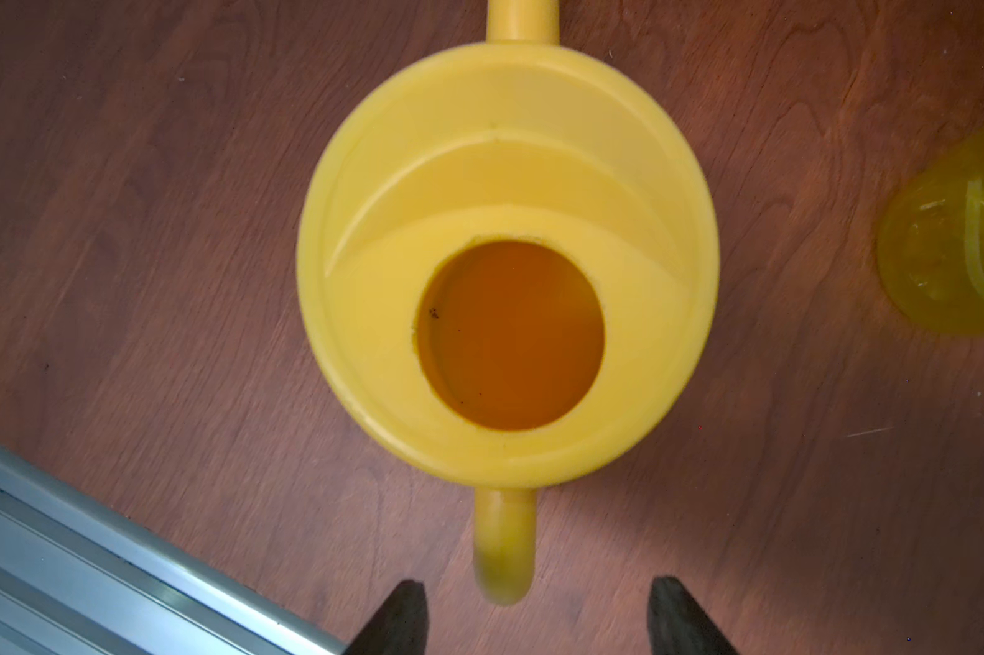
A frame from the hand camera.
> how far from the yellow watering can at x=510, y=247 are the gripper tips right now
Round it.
0.08 meters
